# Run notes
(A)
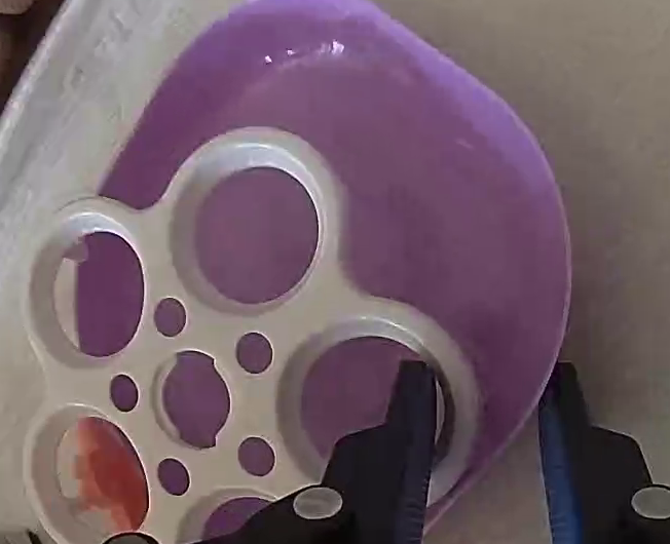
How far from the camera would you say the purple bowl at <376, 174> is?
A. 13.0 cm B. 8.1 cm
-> A
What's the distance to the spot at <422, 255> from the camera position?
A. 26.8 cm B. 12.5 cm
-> B
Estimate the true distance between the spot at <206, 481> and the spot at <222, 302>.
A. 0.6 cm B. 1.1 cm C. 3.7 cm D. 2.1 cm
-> C
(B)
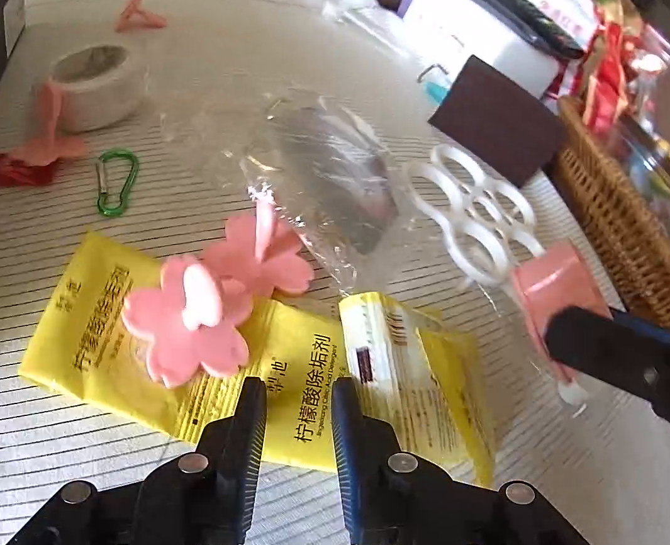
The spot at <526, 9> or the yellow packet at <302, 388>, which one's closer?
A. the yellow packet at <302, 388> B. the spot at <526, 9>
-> A
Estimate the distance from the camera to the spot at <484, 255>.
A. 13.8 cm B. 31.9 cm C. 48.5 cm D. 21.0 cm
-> D
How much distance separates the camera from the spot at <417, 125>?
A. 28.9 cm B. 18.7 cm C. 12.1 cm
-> A
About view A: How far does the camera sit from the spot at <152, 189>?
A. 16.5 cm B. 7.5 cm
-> A
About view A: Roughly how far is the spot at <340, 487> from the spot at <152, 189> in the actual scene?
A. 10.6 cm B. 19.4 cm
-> A
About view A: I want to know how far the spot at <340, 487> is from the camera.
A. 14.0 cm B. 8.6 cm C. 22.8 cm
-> B
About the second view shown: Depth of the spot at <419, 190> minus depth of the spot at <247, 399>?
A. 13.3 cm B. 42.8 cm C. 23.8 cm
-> A
